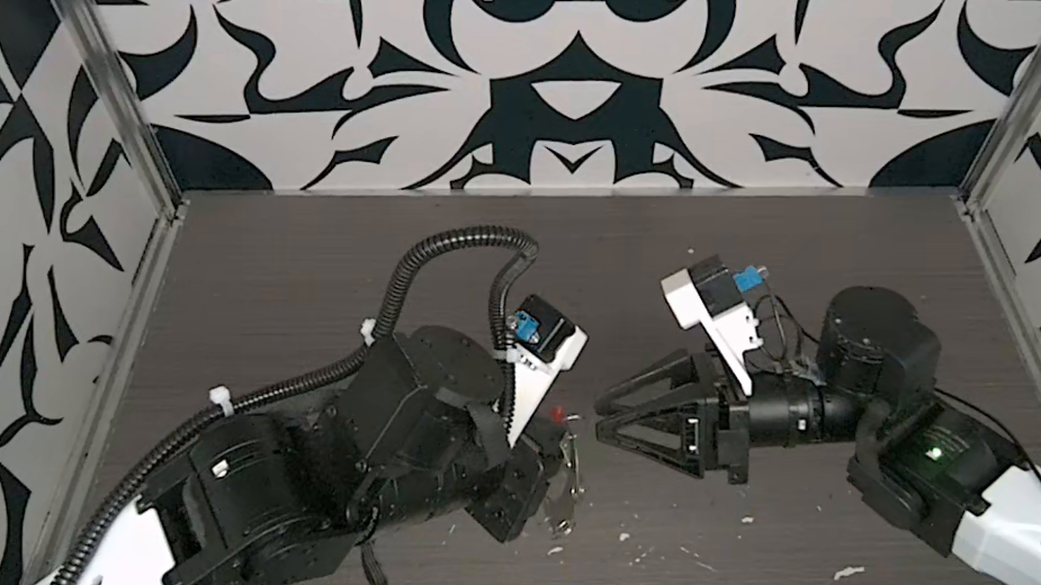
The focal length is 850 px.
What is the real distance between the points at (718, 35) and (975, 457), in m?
0.688
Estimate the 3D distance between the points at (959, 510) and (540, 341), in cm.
27.4
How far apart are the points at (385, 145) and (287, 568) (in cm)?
88.0
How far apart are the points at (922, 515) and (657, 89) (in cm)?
73.8
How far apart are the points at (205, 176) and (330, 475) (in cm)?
93.0
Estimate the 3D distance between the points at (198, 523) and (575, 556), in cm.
56.1
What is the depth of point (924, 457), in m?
0.545
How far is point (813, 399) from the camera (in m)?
0.587
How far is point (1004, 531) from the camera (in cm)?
50.4
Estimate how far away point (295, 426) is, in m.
0.465
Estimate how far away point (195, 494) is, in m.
0.412
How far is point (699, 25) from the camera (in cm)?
107.2
